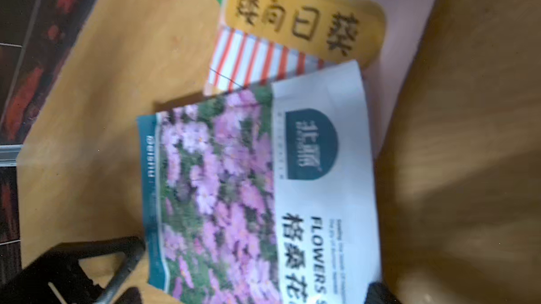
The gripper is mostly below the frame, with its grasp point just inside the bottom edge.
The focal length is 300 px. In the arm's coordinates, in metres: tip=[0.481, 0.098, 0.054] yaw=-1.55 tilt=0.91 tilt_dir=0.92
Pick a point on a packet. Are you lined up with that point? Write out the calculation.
Packet: pixel (260, 217)
Going straight down, the gripper lands at: (301, 274)
Offset right in the picture ~ -0.021 m
Offset up in the picture ~ 0.017 m
Picture right, in the arm's axes = (cos(yaw), sin(yaw)) = (cos(-1.55), sin(-1.55)) = (0.021, -1.000)
Picture up, in the arm's axes = (-sin(yaw), cos(yaw)) = (1.000, 0.021)
Move = offset right * picture right + offset up * picture up = -0.021 * (0.021, -1.000) + 0.017 * (1.000, 0.021) = (0.017, 0.021) m
Goal = tip + move = (0.481, 0.098) + (0.017, 0.021) = (0.498, 0.119) m
Distance to move = sqrt(0.017**2 + 0.021**2) = 0.027 m
Lined up (within 0.02 m)? 0.027 >= 0.02, so no
